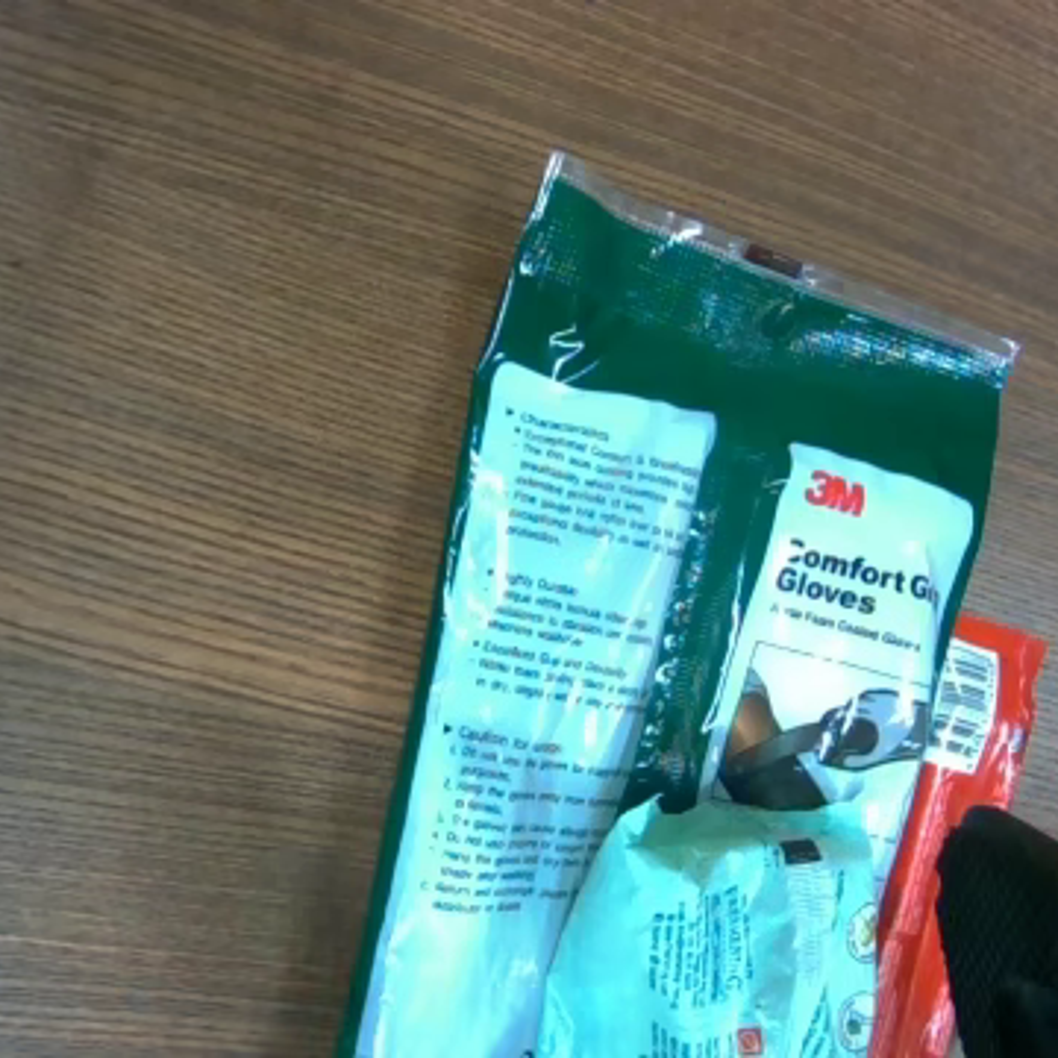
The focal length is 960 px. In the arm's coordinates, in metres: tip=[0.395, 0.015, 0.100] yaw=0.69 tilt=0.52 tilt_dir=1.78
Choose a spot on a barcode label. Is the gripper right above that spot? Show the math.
Barcode label: at (968, 674)
Where the gripper would land: (309, 690)
Gap right in the image ≈ 0.164 m
Gap up in the image ≈ -0.001 m
Image right, in the arm's axes = (cos(yaw), sin(yaw)) = (cos(0.69), sin(0.69)) = (0.771, 0.637)
Image up, in the arm's axes = (-sin(yaw), cos(yaw)) = (-0.637, 0.771)
Move = gap right × image right + gap up × image up = 0.164 × (0.771, 0.637) + (-0.001) × (-0.637, 0.771) = (0.127, 0.104) m
Goal = tip + move = (0.395, 0.015) + (0.127, 0.104) = (0.522, 0.119) m
Length of the move = √(0.127² + 0.104²) = 0.164 m
Lined up (within 0.02 m)? 0.164 ≥ 0.02, so no
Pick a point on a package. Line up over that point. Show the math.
Package: at (721, 398)
Where the gripper would land: (309, 690)
Gap right in the image ≈ 0.089 m
Gap up in the image ≈ 0.064 m
Image right, in the arm's axes = (cos(yaw), sin(yaw)) = (cos(0.69), sin(0.69)) = (0.771, 0.637)
Image up, in the arm's axes = (-sin(yaw), cos(yaw)) = (-0.637, 0.771)
Move = gap right × image right + gap up × image up = 0.089 × (0.771, 0.637) + 0.064 × (-0.637, 0.771) = (0.028, 0.106) m
Goal = tip + move = (0.395, 0.015) + (0.028, 0.106) = (0.423, 0.121) m
Length of the move = √(0.028² + 0.106²) = 0.110 m
Lined up before the move (within 0.02 m)? 0.110 ≥ 0.02, so no
